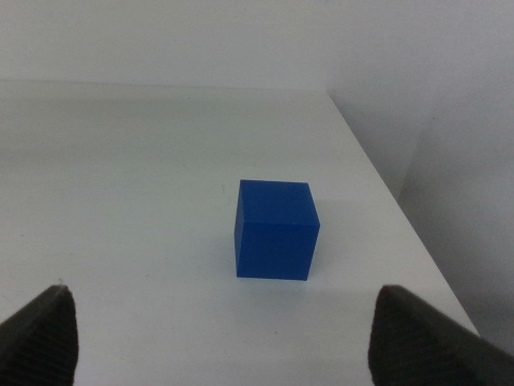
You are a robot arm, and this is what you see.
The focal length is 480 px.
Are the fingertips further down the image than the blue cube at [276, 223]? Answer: Yes.
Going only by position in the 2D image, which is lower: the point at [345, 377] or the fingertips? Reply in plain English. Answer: The point at [345, 377] is lower in the 2D image.
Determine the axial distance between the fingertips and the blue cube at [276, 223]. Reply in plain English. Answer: Around 18.0 cm forward.
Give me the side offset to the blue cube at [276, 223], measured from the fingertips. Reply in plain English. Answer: For the blue cube at [276, 223]: 4.3 cm to the right.
